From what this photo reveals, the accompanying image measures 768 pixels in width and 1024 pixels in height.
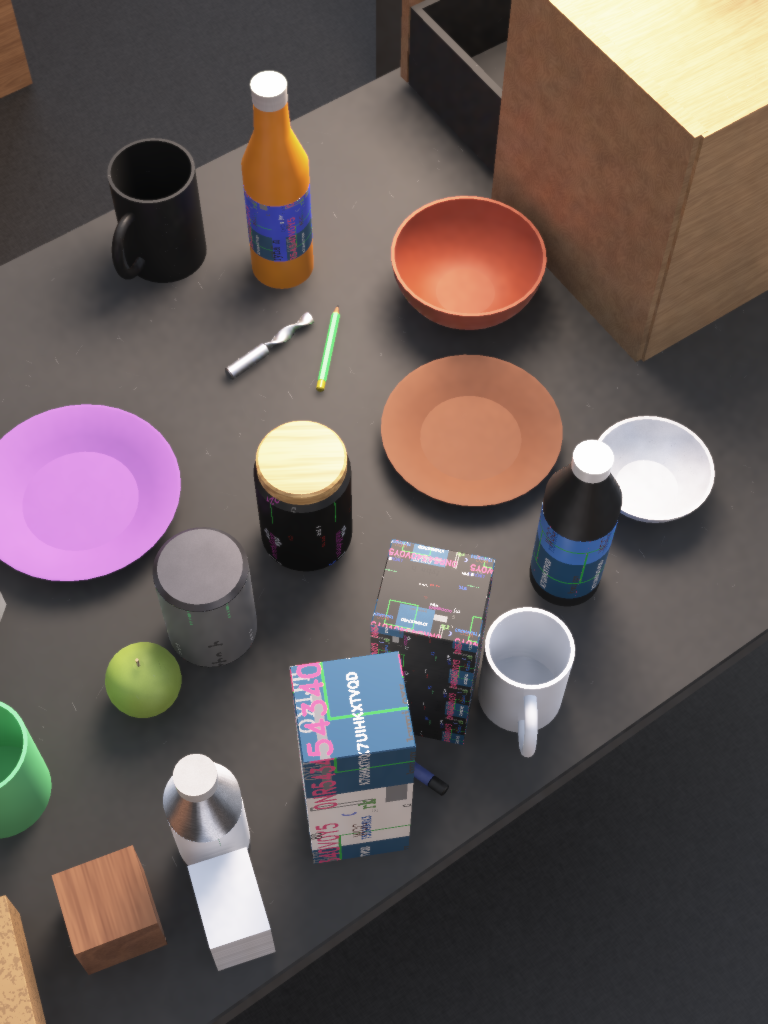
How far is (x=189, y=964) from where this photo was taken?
1.079 metres

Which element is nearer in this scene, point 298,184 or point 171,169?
point 298,184

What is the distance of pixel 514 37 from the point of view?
49.74 inches

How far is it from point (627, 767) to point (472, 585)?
1.112 meters

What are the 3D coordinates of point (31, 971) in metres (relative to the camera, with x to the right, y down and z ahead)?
(-0.257, 0.335, 1.065)

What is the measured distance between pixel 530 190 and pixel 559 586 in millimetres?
400

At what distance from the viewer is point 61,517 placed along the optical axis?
126.8cm

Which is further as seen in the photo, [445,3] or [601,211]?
[445,3]

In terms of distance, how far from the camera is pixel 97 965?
3.490 ft

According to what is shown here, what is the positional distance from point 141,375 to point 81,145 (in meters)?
1.455

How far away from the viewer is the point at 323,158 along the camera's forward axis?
1.489 m

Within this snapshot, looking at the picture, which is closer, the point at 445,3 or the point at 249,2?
the point at 445,3

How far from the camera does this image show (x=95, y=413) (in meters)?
1.304

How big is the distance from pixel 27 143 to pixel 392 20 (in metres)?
0.705

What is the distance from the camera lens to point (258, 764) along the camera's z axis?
3.802ft

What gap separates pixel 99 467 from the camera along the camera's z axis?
1.294m

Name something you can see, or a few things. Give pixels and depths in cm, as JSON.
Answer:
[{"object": "block", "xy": [231, 909], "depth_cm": 103.6}, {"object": "bottle", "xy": [205, 810], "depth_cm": 100.7}]

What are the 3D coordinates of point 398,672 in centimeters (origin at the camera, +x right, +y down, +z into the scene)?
(1.0, 10.6, 96.6)
